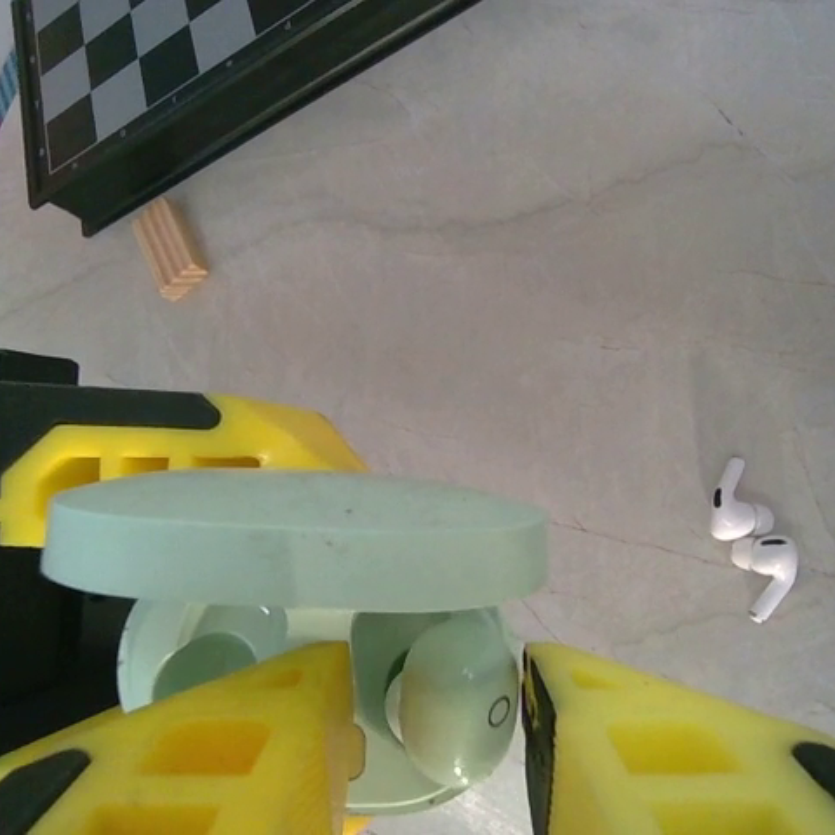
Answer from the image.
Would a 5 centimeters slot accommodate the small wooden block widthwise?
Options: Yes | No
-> Yes
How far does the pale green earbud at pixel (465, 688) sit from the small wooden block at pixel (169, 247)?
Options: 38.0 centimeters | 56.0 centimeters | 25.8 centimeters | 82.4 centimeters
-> 38.0 centimeters
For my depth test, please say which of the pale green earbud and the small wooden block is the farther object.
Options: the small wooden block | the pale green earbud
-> the small wooden block
